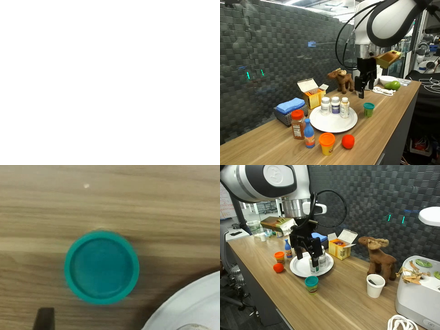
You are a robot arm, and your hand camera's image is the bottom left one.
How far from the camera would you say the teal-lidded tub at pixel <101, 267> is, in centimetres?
around 22.7 centimetres
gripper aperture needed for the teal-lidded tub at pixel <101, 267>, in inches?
around 2.0 inches
